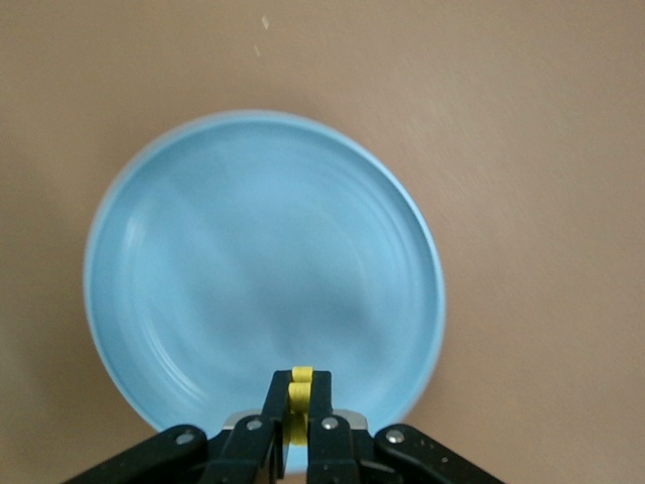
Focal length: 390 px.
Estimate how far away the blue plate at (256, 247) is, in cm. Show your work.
Real span ≈ 19.4 cm
Edge pixels: (85, 278), (440, 265)
Apparent span = √((440 − 85)² + (278 − 265)²) = 355 px
Depth = focal length × real span ÷ apparent span = 390 × 19.4 ÷ 355 = 21.3 cm
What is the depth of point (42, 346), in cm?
25.5
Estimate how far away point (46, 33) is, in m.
0.227
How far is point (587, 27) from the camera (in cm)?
19.7
